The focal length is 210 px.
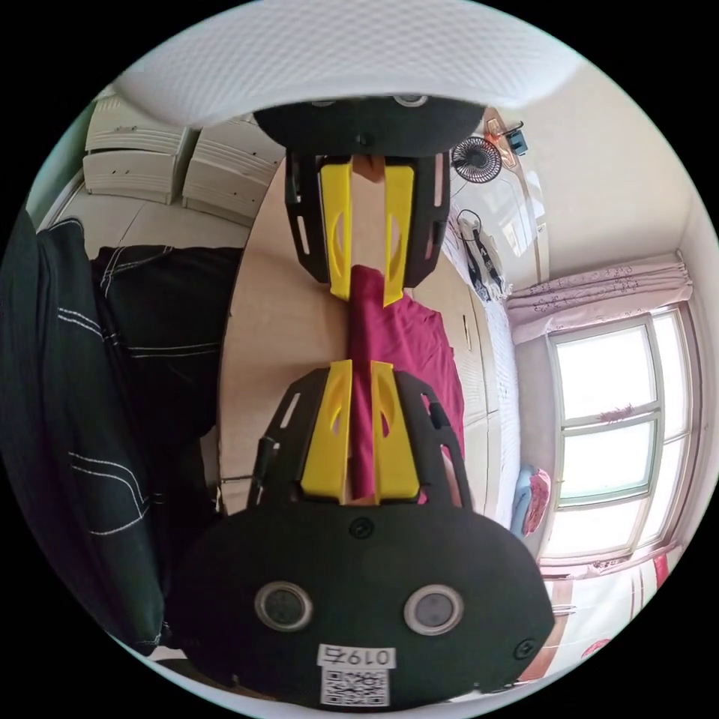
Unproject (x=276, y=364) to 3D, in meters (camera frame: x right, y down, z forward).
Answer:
(-0.092, 0.005, 0.221)

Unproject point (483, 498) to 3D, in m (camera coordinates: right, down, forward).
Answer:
(0.587, 0.656, 0.761)

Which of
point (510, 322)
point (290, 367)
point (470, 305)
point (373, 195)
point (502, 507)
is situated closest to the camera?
point (290, 367)

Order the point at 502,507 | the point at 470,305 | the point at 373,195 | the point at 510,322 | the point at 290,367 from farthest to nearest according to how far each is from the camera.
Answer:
the point at 510,322
the point at 502,507
the point at 470,305
the point at 373,195
the point at 290,367

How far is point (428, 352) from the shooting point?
42.0 cm

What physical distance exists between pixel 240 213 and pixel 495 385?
1.919 m

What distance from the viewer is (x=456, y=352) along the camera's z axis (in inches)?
26.07

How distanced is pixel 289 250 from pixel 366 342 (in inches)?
6.59

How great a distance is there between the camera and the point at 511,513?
1.719 metres

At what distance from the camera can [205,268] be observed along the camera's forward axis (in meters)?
0.238

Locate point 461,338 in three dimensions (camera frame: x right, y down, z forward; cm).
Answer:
(38.5, -8.0, 73.8)

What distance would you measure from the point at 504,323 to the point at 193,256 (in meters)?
2.875

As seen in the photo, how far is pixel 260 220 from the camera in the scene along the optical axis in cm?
22.9

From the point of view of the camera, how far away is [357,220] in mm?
379

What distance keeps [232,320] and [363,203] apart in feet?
1.358

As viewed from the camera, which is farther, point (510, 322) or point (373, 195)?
point (510, 322)

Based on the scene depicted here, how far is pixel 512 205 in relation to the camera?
122.2cm

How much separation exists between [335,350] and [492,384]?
1139 millimetres

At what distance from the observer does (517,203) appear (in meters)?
1.200

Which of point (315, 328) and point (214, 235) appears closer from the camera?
point (315, 328)

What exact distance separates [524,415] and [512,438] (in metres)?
1.159

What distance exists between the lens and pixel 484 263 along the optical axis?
122.0 centimetres
